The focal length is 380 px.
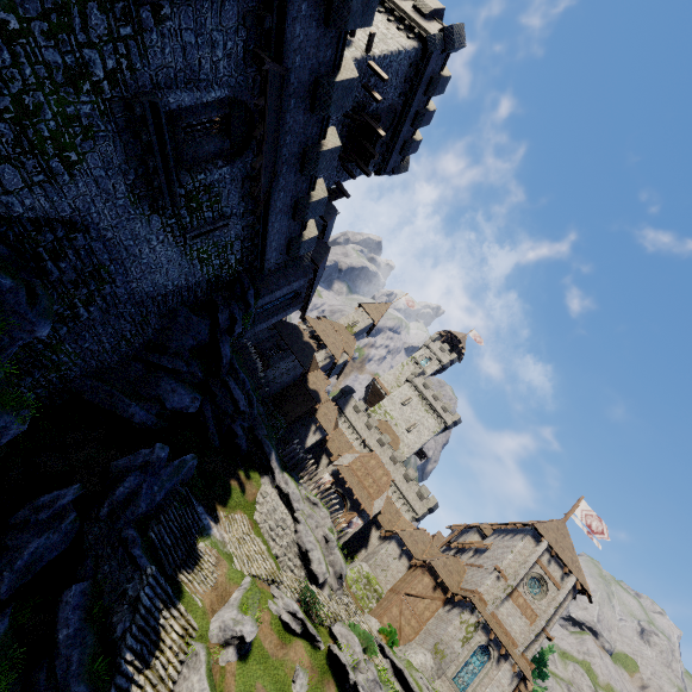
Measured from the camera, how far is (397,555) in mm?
37379

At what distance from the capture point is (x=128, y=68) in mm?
10270

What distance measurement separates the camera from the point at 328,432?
40.3 meters

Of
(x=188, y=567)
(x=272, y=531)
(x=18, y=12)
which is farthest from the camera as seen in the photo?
(x=272, y=531)

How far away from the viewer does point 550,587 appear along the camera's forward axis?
111 feet

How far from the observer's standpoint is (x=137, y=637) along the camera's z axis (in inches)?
543

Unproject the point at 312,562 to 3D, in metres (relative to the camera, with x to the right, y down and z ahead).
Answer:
(-2.49, 15.64, 27.80)

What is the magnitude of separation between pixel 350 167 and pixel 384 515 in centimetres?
3467

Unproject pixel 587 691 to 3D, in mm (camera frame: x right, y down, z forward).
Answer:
(43261, 62004, 71453)

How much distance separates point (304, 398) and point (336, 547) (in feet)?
46.0

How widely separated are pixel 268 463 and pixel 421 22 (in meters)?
32.6

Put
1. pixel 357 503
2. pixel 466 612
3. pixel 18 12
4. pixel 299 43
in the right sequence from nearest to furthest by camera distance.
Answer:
pixel 18 12, pixel 299 43, pixel 466 612, pixel 357 503

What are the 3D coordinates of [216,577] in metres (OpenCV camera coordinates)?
(-6.67, 11.75, 19.42)

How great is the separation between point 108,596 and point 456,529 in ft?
139

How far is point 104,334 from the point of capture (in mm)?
18021

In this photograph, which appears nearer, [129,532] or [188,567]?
[129,532]

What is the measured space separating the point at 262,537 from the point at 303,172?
79.2 ft

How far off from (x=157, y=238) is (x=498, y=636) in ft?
121

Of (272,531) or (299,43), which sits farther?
(272,531)

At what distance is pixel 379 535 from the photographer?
132 ft

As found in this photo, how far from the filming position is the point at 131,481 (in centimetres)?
1788

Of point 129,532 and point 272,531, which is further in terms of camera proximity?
point 272,531

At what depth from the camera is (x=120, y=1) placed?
9041 millimetres
